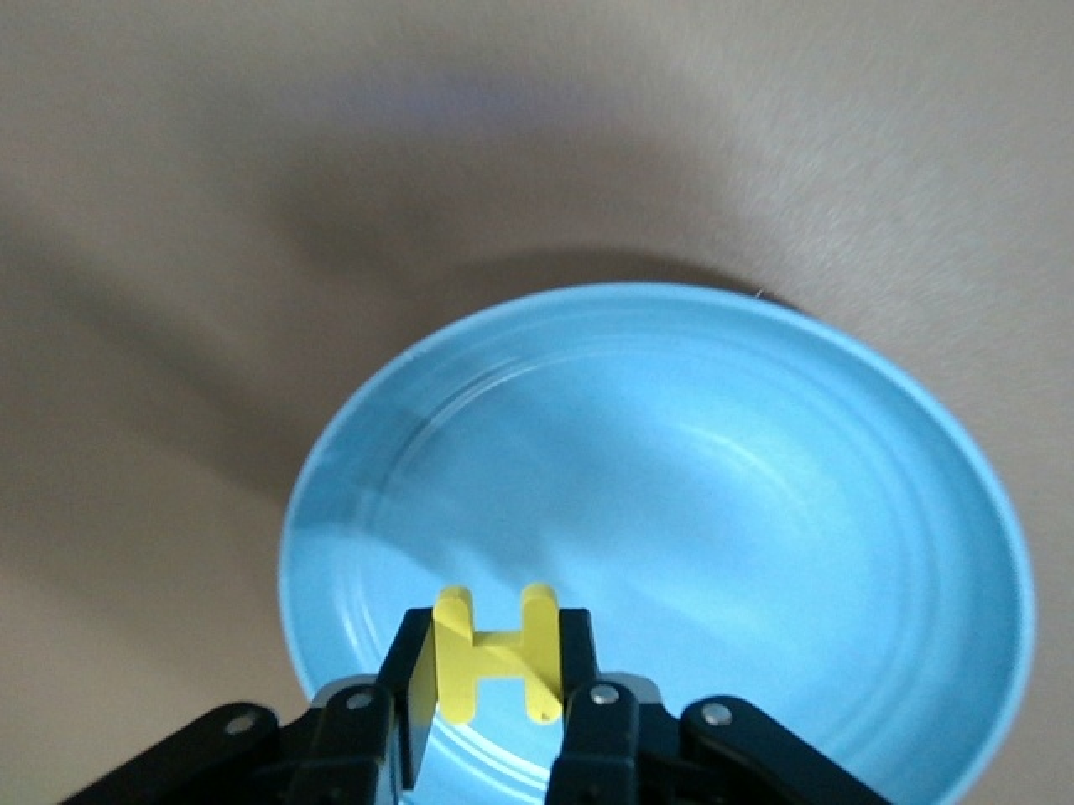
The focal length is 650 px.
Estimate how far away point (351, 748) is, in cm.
10.0
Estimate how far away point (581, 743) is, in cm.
10.0
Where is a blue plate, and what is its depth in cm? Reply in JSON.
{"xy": [781, 532], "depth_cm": 18.1}
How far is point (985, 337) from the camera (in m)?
0.160
